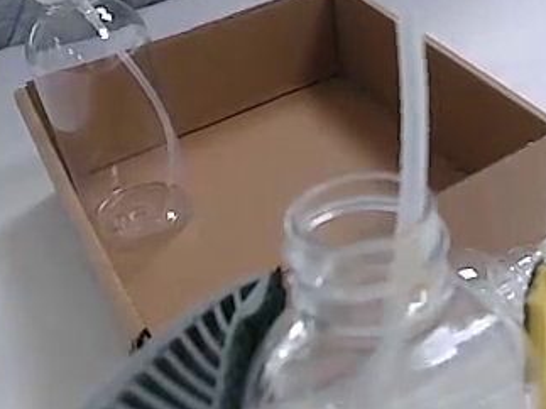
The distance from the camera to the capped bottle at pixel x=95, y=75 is 30 centimetres.
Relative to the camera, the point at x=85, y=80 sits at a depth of 30 centimetres.
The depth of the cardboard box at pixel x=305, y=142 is 38 centimetres.
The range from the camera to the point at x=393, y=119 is 39 centimetres.
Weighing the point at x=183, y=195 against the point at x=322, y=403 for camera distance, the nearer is the point at x=322, y=403.
